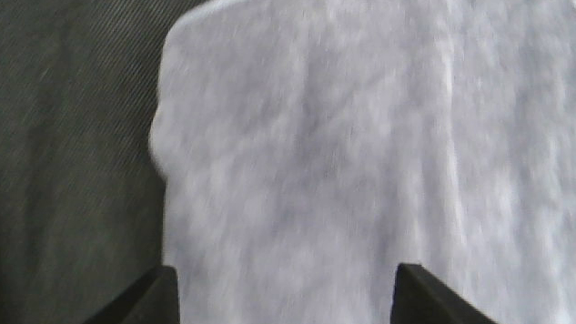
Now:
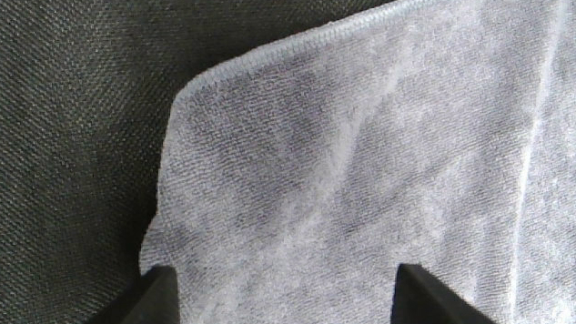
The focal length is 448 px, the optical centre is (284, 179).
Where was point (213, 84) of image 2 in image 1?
[191, 23]
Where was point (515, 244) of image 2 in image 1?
[452, 137]
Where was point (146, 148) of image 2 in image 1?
[148, 73]
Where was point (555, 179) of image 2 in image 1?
[479, 83]
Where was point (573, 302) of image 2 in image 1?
[515, 184]
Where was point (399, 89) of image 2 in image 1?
[335, 20]
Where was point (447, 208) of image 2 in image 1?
[387, 109]
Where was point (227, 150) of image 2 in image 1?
[206, 70]
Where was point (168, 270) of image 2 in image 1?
on the gripper
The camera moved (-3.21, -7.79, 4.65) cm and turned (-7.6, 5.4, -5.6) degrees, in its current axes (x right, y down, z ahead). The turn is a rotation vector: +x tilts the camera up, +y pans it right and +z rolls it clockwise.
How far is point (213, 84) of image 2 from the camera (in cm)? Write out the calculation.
In image 1: (191, 23)
Lens distortion: small
Corrected for the turn = (191, 23) rotated by (7.6, -5.4, 5.6) degrees = (159, -63)
Parallax in y = -63 - 84 = -147 px
Pixels from centre = -63 - 179 = -242 px
Depth = (focal length × move down - pixels from centre × move ahead) / parallax = (448 × (-7.79) - (-242) × 4.65) / (-147) = (-3489.92 - (-1125.3)) / (-147) = -2364.62 / (-147) = 16.1 cm
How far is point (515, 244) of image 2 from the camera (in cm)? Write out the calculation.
In image 1: (452, 137)
Lens distortion: small
Corrected for the turn = (452, 137) rotated by (7.6, -5.4, 5.6) degrees = (414, 93)
Parallax in y = 93 - 244 = -151 px
Pixels from centre = 93 - 179 = -86 px
Depth = (focal length × move down - pixels from centre × move ahead) / parallax = (448 × (-7.79) - (-86) × 4.65) / (-151) = (-3489.92 - (-399.9)) / (-151) = -3090.02 / (-151) = 20.5 cm
